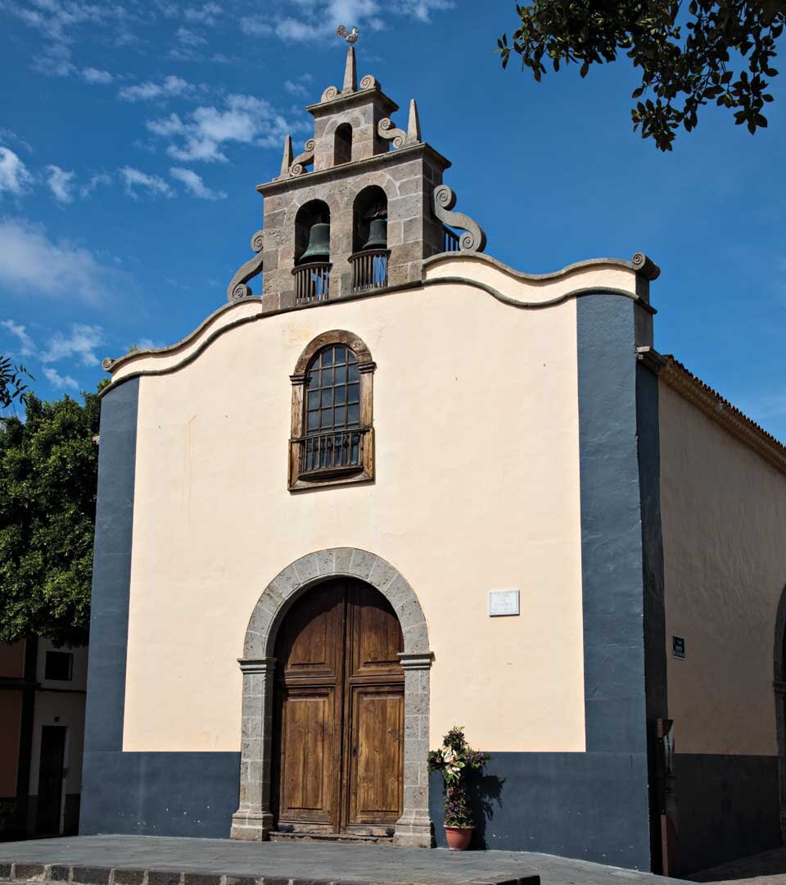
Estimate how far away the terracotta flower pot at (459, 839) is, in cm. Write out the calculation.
Endpoints: (445, 835), (473, 835)
Real span ~ 28.3 cm
Span in the image = 473 - 445 = 28 px
Focal length ~ 1210 px
Distance = focal length * real span / span in the image = 1210 * 28.3 / 28 = 1223.0 cm
